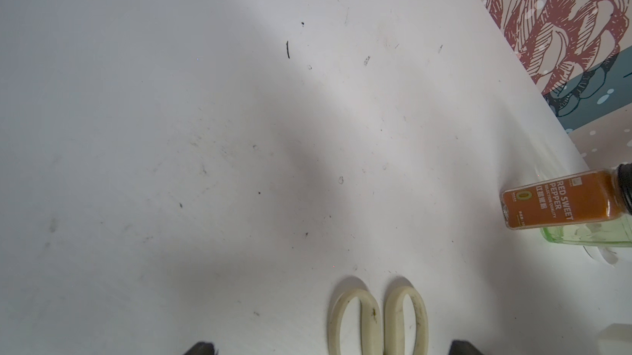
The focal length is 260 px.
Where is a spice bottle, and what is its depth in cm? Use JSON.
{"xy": [595, 196], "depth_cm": 22.5}
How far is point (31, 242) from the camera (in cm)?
11.0
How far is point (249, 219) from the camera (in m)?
0.155
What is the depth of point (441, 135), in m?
0.261
